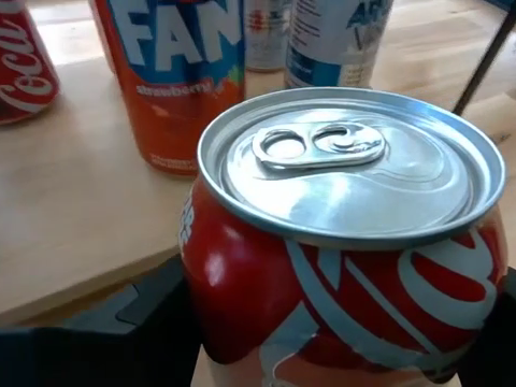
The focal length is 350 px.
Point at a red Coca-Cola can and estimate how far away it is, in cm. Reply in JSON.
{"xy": [348, 215], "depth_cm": 6.6}
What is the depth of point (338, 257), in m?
0.061
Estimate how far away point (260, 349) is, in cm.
6.6
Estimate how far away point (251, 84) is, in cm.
27.2
